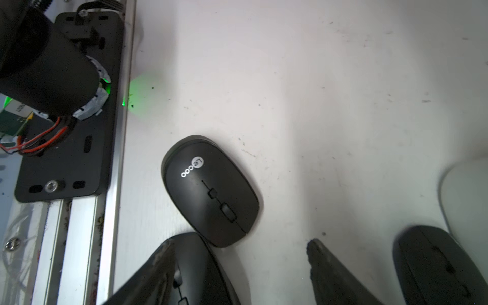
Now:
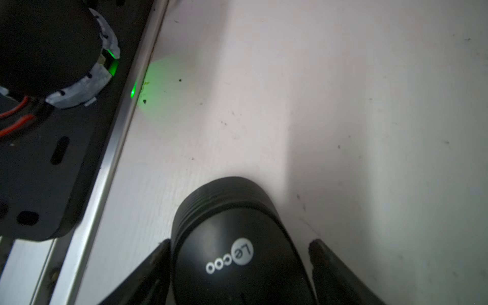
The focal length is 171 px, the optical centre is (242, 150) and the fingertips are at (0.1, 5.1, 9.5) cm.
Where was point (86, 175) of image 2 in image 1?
[107, 155]
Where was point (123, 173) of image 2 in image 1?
[129, 151]
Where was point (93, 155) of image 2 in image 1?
[109, 142]
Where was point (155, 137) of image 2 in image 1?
[144, 125]
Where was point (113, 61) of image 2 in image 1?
[107, 84]
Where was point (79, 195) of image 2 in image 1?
[106, 165]
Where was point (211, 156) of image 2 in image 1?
[182, 129]
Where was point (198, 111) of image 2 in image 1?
[168, 104]
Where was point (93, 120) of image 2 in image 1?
[104, 122]
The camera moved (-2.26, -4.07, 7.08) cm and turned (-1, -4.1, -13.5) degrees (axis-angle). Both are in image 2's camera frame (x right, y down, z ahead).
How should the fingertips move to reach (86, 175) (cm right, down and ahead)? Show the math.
Same point in image 1: (107, 155)
Lens distortion: small
Without the rotation = (107, 155) rotated by (1, 4.1, 13.5) degrees = (128, 123)
Disparity in y = 123 − 175 = -52 px
Pixels from centre = 123 − 150 = -27 px
Depth = (focal length × move down − pixels from centre × move ahead) ÷ disparity = (171 × (-4.07) − (-27) × 7.08) ÷ (-52) = (-695.97 − (-191.16)) ÷ (-52) = -504.81 ÷ (-52) = 9.7 cm
Right of the camera = (x − centre x) × depth ÷ focal length = (86 − 242) × 9.7 ÷ 171 = -8.8 cm
Down from the camera = (y − centre y) × depth ÷ focal length = (175 − 150) × 9.7 ÷ 171 = 1.4 cm
Offset = (right, down, depth) − fingertips = (-8.8, 1.4, 9.7) − (0.1, 5.1, 9.5) = (-8.9, -3.7, 0.2) cm
Between the fingers? no
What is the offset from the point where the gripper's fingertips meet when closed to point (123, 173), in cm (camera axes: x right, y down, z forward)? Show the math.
Same point in image 1: (129, 151)
Lens distortion: small
Without the rotation = (129, 151) rotated by (1, 4.1, 13.5) degrees = (149, 124)
Disparity in y = 124 − 173 = -49 px
Pixels from centre = 124 − 150 = -26 px
Depth = (focal length × move down − pixels from centre × move ahead) ÷ disparity = (171 × (-4.07) − (-26) × 7.08) ÷ (-49) = (-695.97 − (-184.08)) ÷ (-49) = -511.89 ÷ (-49) = 10.4 cm
Right of the camera = (x − centre x) × depth ÷ focal length = (123 − 242) × 10.4 ÷ 171 = -7.2 cm
Down from the camera = (y − centre y) × depth ÷ focal length = (173 − 150) × 10.4 ÷ 171 = 1.4 cm
Offset = (right, down, depth) − fingertips = (-7.2, 1.4, 10.4) − (0.1, 5.1, 9.5) = (-7.3, -3.7, 0.9) cm
Between the fingers? no
